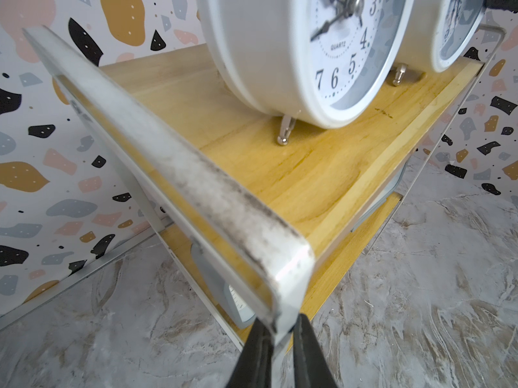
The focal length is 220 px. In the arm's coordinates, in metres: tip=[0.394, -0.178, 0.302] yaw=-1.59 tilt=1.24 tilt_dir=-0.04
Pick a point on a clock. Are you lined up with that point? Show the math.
Clock: pixel (302, 57)
Spot straight below the gripper: (283, 325)
Offset right in the image: about 0.002 m
Offset up in the image: about 0.047 m
Image right, in the arm's axes = (cos(yaw), sin(yaw)) = (cos(-1.59), sin(-1.59)) = (-0.019, -1.000)
Image up, in the arm's axes = (-sin(yaw), cos(yaw)) = (1.000, -0.019)
Move = offset right * image right + offset up * image up = 0.002 * (-0.019, -1.000) + 0.047 * (1.000, -0.019) = (0.047, -0.003) m
New position = tip + move = (0.394, -0.178) + (0.047, -0.003) = (0.441, -0.181) m
Distance to move = sqrt(0.047^2 + (-0.003)^2) = 0.047 m
Lined up (within 0.02 m)? 0.047 >= 0.02, so no
